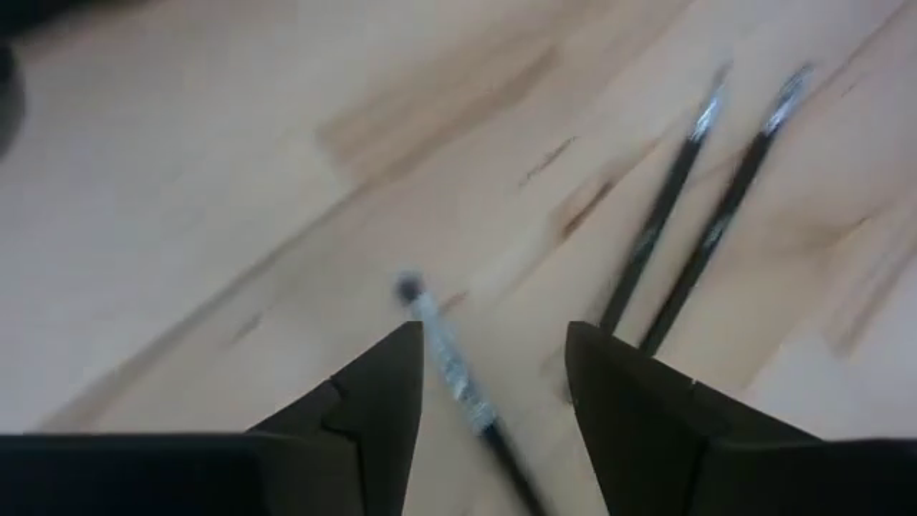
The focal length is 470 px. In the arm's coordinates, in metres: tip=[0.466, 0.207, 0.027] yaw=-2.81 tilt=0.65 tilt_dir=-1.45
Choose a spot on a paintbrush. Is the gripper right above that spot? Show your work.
Paintbrush: pixel (457, 376)
Where the gripper would land: (479, 355)
Gap right in the picture ~ -0.006 m
Gap up in the picture ~ -0.006 m
Picture right, in the arm's axes = (cos(yaw), sin(yaw)) = (cos(-2.81), sin(-2.81)) = (-0.946, -0.326)
Picture up, in the arm's axes = (-sin(yaw), cos(yaw)) = (0.326, -0.946)
Move = gap right * picture right + gap up * picture up = -0.006 * (-0.946, -0.326) + (-0.006) * (0.326, -0.946) = (0.004, 0.008) m
New position = tip + move = (0.466, 0.207) + (0.004, 0.008) = (0.470, 0.215) m
Length of the move = sqrt(0.004**2 + 0.008**2) = 0.009 m
Lined up (within 0.02 m)? 0.009 < 0.02, so yes
